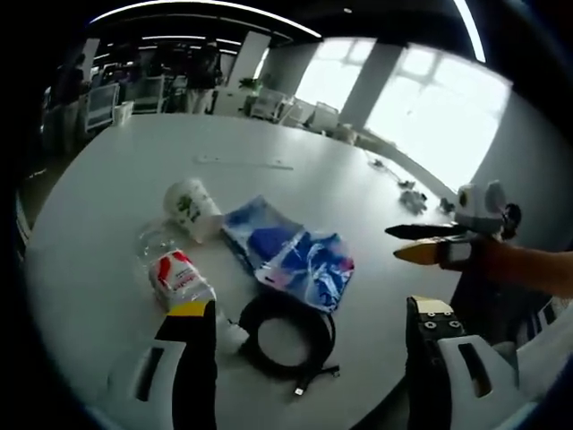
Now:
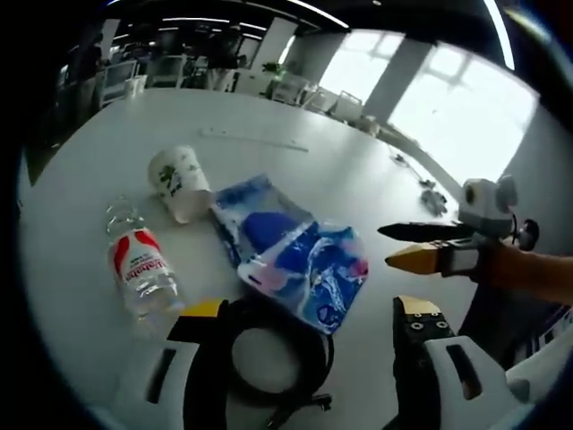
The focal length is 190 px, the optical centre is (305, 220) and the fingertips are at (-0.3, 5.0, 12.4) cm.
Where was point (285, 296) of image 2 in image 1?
[294, 288]
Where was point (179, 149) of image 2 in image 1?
[191, 181]
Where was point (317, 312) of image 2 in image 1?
[319, 298]
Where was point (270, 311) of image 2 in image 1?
[285, 300]
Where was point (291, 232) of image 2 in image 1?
[289, 242]
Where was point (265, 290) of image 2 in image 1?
[278, 286]
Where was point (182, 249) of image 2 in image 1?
[205, 263]
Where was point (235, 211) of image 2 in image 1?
[242, 229]
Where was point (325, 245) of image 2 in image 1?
[318, 249]
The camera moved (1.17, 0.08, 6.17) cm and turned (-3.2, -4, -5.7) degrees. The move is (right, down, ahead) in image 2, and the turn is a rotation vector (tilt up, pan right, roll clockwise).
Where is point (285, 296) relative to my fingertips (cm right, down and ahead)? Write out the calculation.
Match in image 1: (294, 288)
Lens distortion: small
With the camera's turn undone = (294, 288) rotated by (3.2, 4, 5.7) degrees = (301, 275)
Parallax in y = 275 - 296 = -21 px
Pixels from centre = 275 - 220 = 55 px
Depth = (focal length × move down - pixels from centre × move ahead) / parallax = (190 × 0.08 - 55 × 6.17) / (-21) = (15.2 - 339.35) / (-21) = -324.15 / (-21) = 15.4 cm
Right of the camera ≈ -1.7 cm
Down from the camera ≈ 6.5 cm
Offset = (right, down, depth) - fingertips = (-1.7, 6.5, 15.4) - (-0.3, 5.0, 12.4) = (-1.4, 1.5, 3.0) cm
Would closing now pinch that exact spot? no
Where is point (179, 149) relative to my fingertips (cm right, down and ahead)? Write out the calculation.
Match in image 1: (191, 181)
Lens distortion: too large to triangulate
Estimated depth ≈ 18.5 cm
Right of the camera ≈ -15.5 cm
Down from the camera ≈ -8.8 cm
Offset = (right, down, depth) - fingertips = (-15.5, -8.8, 18.5) - (-0.3, 5.0, 12.4) = (-15.2, -13.8, 6.1) cm
Would closing now pinch that exact spot? no
